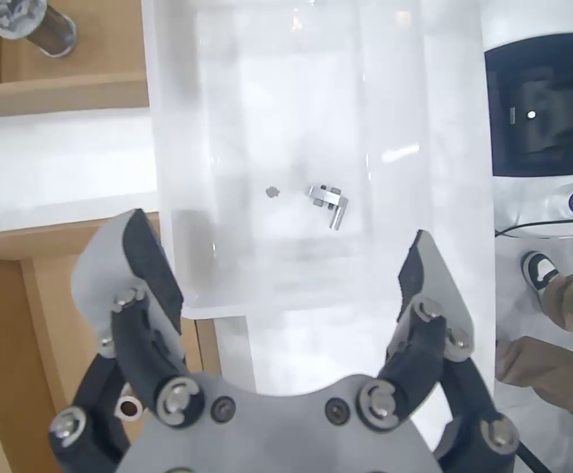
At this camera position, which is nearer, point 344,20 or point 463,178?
point 344,20

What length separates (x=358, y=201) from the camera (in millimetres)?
290

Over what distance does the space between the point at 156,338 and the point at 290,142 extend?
0.781 ft

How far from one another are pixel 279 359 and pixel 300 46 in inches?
12.93

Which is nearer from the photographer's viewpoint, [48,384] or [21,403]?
[21,403]

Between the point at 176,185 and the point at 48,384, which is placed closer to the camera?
the point at 176,185

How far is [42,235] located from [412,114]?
37.5 centimetres

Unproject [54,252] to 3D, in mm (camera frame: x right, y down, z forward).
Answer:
(-243, 18, 263)

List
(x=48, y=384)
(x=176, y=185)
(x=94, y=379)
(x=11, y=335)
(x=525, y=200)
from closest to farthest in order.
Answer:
1. (x=94, y=379)
2. (x=176, y=185)
3. (x=11, y=335)
4. (x=48, y=384)
5. (x=525, y=200)

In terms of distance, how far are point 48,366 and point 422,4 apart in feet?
1.847

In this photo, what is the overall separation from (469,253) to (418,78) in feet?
0.632

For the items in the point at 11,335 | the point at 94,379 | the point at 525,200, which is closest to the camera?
the point at 94,379

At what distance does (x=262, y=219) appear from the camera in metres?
0.284

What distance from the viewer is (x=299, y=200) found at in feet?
0.934

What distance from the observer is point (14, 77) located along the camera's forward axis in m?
0.240

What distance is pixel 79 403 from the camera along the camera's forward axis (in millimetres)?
72

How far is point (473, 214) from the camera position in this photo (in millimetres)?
299

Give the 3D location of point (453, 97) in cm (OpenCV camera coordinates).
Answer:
(17.5, -14.5, 28.3)

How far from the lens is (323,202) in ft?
0.943

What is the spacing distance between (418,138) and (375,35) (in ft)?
0.375

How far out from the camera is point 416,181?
29.1cm

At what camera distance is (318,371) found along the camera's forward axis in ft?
1.011

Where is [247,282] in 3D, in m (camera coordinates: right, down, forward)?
(-0.041, 0.048, 0.285)
